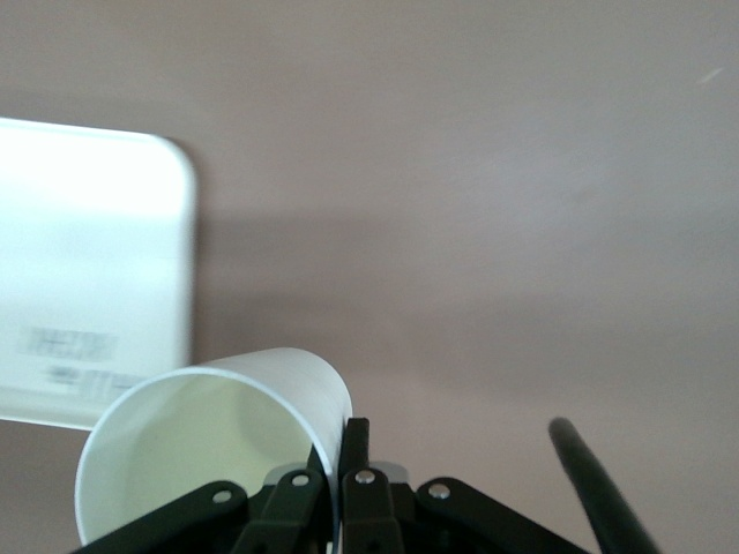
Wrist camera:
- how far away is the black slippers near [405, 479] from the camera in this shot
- No black slippers in view, so I can't say.
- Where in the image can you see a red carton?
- This image doesn't seem to have a red carton in it.
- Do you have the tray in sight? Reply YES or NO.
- YES
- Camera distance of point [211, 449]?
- I'd say 18.4 cm.
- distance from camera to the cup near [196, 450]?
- Roughly 17.7 cm from the viewpoint.
